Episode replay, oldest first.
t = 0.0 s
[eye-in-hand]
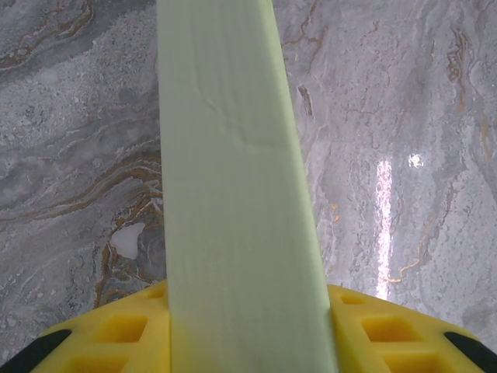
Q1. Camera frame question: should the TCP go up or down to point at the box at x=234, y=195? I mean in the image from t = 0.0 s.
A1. Up.

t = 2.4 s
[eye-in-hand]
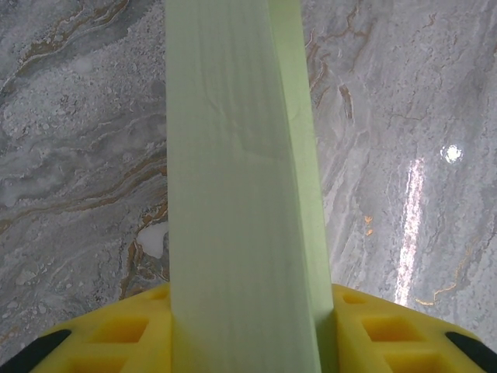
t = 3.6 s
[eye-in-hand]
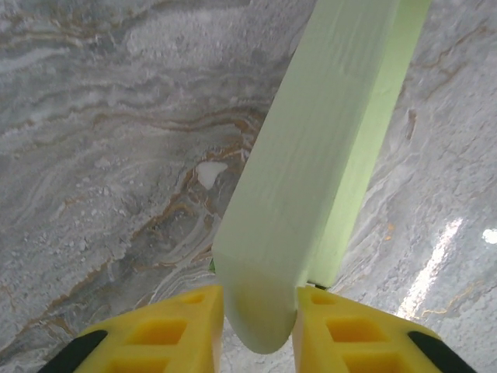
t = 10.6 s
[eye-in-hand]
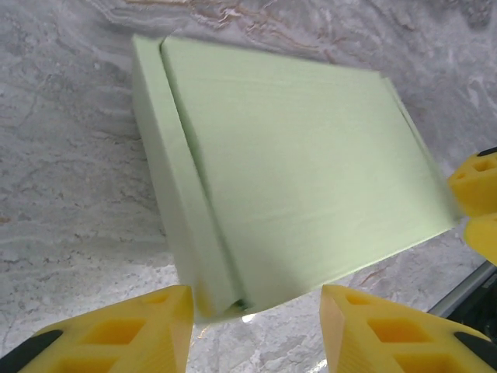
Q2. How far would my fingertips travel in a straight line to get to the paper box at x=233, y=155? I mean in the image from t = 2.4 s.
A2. ~4.7 cm.

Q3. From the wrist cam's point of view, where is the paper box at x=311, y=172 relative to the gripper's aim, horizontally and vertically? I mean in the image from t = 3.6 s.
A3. Right by 1.6 cm / up by 3.6 cm.

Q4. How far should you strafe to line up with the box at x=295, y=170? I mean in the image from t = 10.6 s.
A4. Right by 1.5 cm.

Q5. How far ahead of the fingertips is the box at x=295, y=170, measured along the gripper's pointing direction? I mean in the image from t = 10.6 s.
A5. ~4.3 cm.

